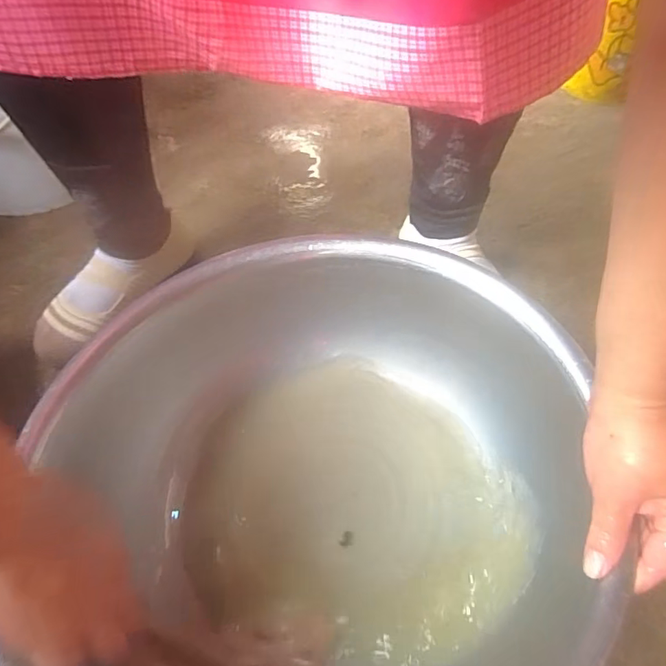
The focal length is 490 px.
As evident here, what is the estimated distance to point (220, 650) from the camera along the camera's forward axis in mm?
384

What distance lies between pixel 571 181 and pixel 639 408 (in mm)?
603

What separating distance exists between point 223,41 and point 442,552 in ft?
1.571

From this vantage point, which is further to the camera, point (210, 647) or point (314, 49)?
point (314, 49)

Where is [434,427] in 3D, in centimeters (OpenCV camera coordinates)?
(10.7, 10.1, 50.3)

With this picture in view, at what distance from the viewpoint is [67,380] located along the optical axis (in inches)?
17.15

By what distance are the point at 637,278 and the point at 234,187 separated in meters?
0.684

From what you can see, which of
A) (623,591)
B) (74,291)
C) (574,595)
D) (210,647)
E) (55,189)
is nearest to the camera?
(623,591)

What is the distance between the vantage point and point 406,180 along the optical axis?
794 millimetres

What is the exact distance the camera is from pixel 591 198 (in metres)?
0.728

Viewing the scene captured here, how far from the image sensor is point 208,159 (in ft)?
3.028

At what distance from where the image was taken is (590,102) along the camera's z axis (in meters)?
0.844

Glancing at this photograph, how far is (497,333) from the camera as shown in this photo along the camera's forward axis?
496mm

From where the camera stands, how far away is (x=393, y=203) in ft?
2.543

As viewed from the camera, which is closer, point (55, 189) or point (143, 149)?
point (143, 149)

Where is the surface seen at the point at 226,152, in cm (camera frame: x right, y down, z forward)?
(-18.7, -31.7, 92.9)

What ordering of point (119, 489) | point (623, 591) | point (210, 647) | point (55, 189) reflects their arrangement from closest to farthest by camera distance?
1. point (623, 591)
2. point (210, 647)
3. point (119, 489)
4. point (55, 189)

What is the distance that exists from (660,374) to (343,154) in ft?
2.312

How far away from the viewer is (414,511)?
46.8 cm

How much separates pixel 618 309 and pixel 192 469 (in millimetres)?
380

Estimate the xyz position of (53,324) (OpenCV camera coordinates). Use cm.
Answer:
(-33.2, -0.5, 62.0)

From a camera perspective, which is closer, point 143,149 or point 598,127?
point 143,149

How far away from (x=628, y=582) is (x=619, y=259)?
197 millimetres
